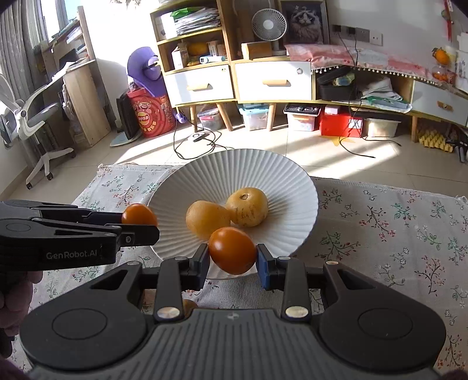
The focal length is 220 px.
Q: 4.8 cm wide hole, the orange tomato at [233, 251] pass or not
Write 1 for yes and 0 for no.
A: 1
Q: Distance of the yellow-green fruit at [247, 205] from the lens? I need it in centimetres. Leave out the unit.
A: 24.1
